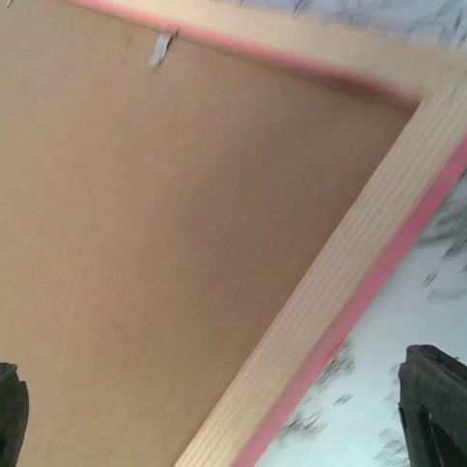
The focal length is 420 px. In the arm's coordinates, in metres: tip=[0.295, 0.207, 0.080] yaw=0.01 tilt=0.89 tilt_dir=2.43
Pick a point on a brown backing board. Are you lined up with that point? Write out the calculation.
Brown backing board: pixel (100, 201)
Spot straight below the gripper: (333, 347)
Gap right in the picture ≈ -0.102 m
Gap up in the picture ≈ 0.062 m
Picture right, in the arm's axes = (cos(yaw), sin(yaw)) = (cos(0.01), sin(0.01)) = (1.000, 0.010)
Picture up, in the arm's axes = (-sin(yaw), cos(yaw)) = (-0.010, 1.000)
Move = gap right × picture right + gap up × picture up = -0.102 × (1.000, 0.010) + 0.062 × (-0.010, 1.000) = (-0.103, 0.061) m
New position = tip + move = (0.295, 0.207) + (-0.103, 0.061) = (0.192, 0.268) m
Distance to move = √((-0.103)² + 0.061²) = 0.120 m
Lined up (within 0.02 m)? 0.120 ≥ 0.02, so no
